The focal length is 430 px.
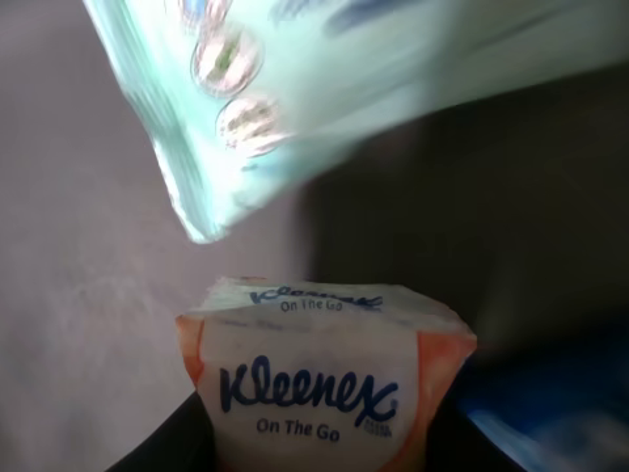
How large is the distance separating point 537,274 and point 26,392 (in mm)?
179

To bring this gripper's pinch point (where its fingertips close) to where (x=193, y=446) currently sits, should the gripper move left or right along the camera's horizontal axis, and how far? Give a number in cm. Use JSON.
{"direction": "left", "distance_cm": 1.7}

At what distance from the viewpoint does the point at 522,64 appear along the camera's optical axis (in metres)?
0.133

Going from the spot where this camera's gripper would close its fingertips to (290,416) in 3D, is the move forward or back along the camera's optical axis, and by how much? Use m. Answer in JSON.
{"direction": "back", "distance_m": 0.031}

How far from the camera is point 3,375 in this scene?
14.3cm

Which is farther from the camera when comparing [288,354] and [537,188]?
[537,188]

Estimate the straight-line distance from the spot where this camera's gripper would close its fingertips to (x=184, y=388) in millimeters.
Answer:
70

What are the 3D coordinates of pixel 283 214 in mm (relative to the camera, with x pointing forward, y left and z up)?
(137, 10, 7)

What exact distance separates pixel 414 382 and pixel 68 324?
0.123 metres

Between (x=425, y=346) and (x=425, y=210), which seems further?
(x=425, y=210)

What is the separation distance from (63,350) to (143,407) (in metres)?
0.033

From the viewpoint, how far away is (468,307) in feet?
0.473

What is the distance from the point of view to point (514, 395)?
13.3 centimetres

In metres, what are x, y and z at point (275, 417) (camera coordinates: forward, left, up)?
(0.065, 0.006, -0.028)

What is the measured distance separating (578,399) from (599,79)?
0.330 ft

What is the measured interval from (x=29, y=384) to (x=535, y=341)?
0.175 meters

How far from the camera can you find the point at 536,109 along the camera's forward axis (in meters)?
0.135

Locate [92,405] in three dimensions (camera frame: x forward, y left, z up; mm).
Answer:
(146, 77, -59)

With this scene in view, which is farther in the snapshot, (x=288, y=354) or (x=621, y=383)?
(x=621, y=383)

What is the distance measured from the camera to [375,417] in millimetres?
64

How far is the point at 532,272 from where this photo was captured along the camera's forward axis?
14.3cm

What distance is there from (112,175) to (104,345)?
0.188 feet

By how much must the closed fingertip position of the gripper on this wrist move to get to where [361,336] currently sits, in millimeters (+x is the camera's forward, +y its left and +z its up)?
(-29, -9, 18)

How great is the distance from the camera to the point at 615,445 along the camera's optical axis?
12.8 centimetres

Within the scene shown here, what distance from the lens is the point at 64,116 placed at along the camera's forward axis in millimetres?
128
